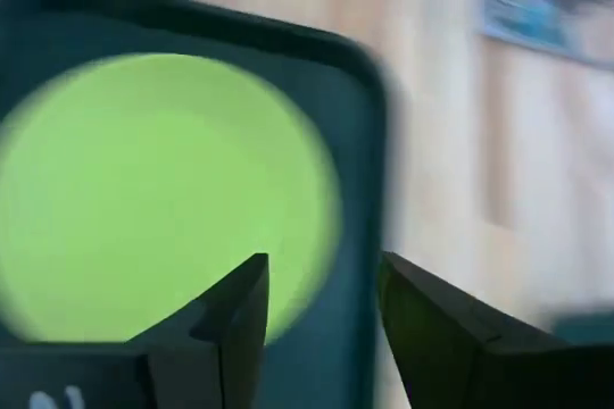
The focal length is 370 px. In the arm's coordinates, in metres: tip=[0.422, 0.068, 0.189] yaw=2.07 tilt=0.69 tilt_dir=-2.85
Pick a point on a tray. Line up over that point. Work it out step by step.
Tray: pixel (42, 35)
Where the gripper would land: (261, 306)
Error right in the image ≈ -0.197 m
Error up in the image ≈ 0.220 m
Image right, in the arm's axes = (cos(yaw), sin(yaw)) = (cos(2.07), sin(2.07)) = (-0.479, 0.878)
Image up, in the arm's axes = (-sin(yaw), cos(yaw)) = (-0.878, -0.479)
Move = error right × image right + error up × image up = -0.197 × (-0.479, 0.878) + 0.220 × (-0.878, -0.479) = (-0.099, -0.278) m
New position = tip + move = (0.422, 0.068) + (-0.099, -0.278) = (0.323, -0.210) m
Distance to move = √((-0.099)² + (-0.278)²) = 0.295 m
Lined up before the move (within 0.02 m)? 0.295 ≥ 0.02, so no
